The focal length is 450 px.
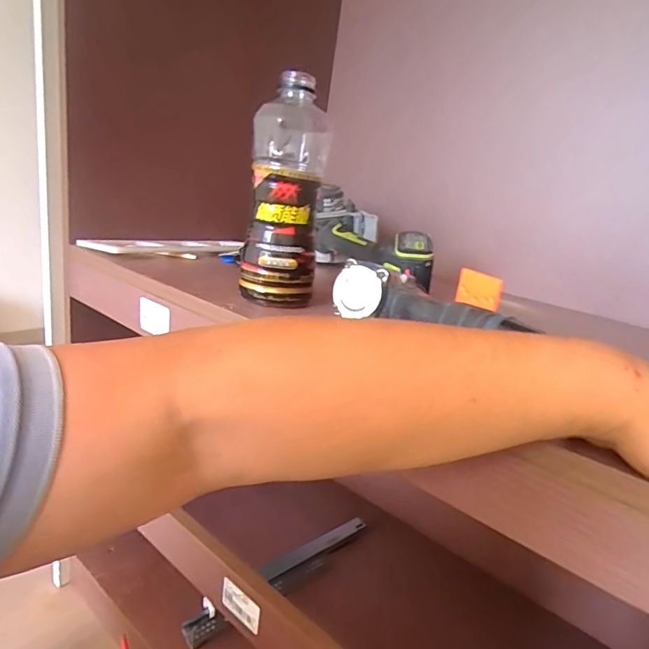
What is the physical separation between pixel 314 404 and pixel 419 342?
7.0 cm

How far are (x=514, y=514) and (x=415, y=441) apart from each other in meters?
0.12

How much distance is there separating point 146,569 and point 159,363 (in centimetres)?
75.3

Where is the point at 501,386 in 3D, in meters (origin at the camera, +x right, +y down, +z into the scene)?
(0.094, 0.033, 0.239)

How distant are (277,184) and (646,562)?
420 millimetres

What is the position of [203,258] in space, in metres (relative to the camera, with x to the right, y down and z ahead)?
(-0.194, -0.106, 0.724)

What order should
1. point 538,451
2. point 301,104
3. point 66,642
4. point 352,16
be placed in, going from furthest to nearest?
point 352,16 → point 66,642 → point 301,104 → point 538,451

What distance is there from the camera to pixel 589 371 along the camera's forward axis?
0.797ft

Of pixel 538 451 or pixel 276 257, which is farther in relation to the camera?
pixel 276 257

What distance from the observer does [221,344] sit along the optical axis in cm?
24.0

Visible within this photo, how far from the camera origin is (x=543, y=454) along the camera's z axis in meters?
0.29

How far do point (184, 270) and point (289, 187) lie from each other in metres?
0.31

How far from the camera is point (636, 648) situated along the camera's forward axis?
0.78m

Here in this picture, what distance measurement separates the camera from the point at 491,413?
0.800 feet

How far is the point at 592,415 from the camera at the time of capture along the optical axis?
0.24 meters

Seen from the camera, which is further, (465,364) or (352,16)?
(352,16)

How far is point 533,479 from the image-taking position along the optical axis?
0.985 ft

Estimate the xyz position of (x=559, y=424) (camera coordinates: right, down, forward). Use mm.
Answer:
(131, 56, 252)

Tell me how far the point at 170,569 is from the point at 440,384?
786 millimetres

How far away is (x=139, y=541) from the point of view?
2.801 ft

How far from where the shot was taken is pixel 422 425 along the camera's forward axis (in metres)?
0.24

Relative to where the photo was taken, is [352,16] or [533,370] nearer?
[533,370]

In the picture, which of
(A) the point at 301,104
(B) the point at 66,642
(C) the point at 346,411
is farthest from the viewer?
(B) the point at 66,642
